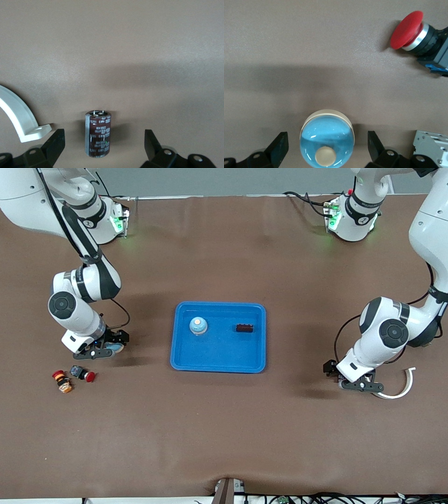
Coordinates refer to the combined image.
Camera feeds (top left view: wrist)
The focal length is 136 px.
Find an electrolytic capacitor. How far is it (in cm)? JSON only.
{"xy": [98, 134], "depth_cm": 14.6}
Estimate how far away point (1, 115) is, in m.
0.173
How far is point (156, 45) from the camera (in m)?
0.168
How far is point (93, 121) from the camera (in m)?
0.145
